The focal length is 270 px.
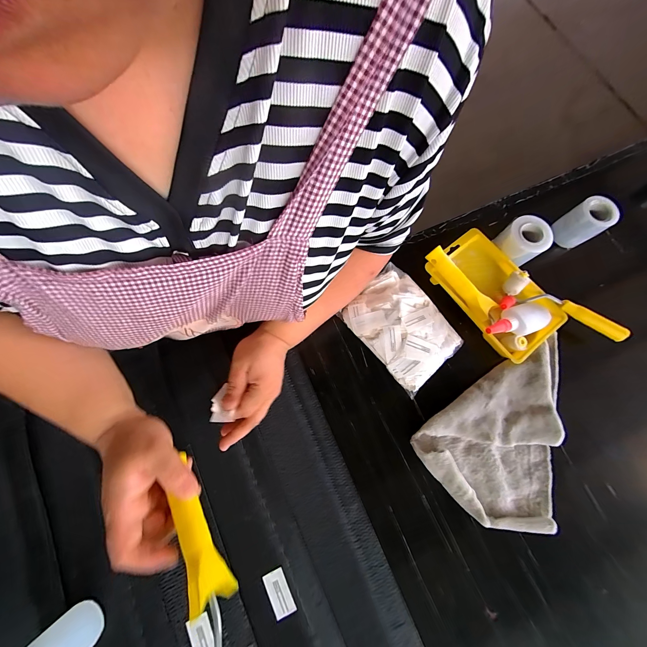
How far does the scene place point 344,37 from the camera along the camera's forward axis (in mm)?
139

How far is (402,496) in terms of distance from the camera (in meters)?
0.385

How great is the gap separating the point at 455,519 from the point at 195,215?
47.9cm

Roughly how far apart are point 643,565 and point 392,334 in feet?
1.460

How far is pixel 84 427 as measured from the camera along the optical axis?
0.278m

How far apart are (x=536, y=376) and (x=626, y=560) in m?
0.259

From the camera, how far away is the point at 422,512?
0.380 meters

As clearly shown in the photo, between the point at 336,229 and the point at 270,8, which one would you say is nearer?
the point at 270,8

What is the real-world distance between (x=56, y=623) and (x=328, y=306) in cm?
46.2

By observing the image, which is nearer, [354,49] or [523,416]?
[354,49]

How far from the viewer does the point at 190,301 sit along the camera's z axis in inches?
9.40

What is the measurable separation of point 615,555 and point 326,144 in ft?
1.996

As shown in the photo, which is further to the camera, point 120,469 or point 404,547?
point 404,547

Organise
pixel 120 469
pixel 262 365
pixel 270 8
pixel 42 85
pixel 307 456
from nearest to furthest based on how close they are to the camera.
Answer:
pixel 42 85, pixel 270 8, pixel 120 469, pixel 262 365, pixel 307 456

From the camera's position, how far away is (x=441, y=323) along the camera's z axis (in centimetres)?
42.5

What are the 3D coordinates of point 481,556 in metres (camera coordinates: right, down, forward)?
(0.214, 0.316, 0.369)

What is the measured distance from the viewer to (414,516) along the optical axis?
37.9cm

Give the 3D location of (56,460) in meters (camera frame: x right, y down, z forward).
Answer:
(-0.350, 0.179, 0.356)

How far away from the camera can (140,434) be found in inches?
10.69

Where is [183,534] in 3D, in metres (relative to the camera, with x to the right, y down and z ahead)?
(-0.129, 0.195, 0.251)

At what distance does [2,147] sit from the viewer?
0.137 meters

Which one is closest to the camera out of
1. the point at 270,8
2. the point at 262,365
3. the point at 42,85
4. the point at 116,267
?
the point at 42,85

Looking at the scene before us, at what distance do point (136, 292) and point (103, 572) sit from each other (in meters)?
0.376
